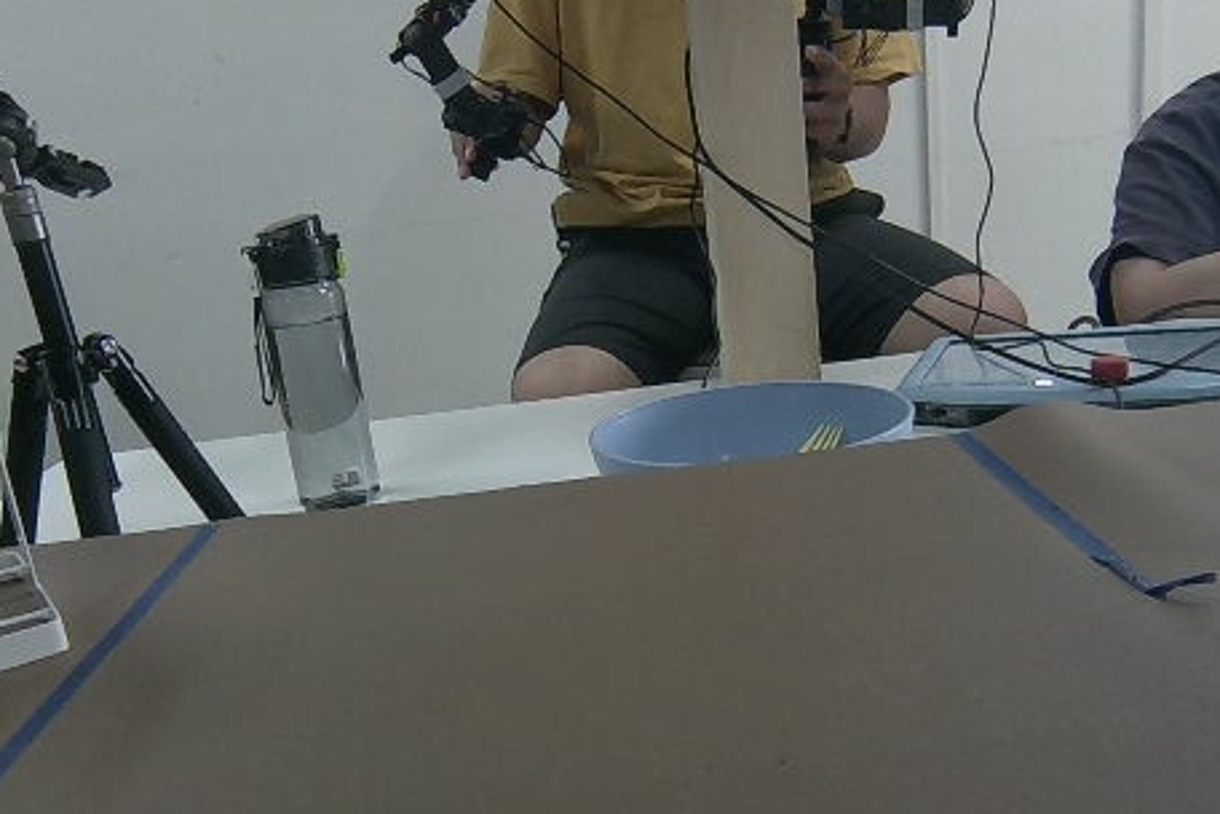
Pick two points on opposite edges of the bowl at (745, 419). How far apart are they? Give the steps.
Actual span ≈ 19.8 cm
Edge pixels: (589, 438), (908, 404)
Span in the image = √((908 - 589)² + (438 - 404)²) = 321 px
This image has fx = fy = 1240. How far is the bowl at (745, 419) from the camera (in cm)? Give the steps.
Depth = focal length × actual span / span in the image = 1240 × 19.8 / 321 = 76.5 cm
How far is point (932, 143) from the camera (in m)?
2.413
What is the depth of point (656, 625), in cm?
47.0
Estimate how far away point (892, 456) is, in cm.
63.1
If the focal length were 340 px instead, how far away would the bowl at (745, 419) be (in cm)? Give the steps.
Depth = focal length × actual span / span in the image = 340 × 19.8 / 321 = 21.0 cm
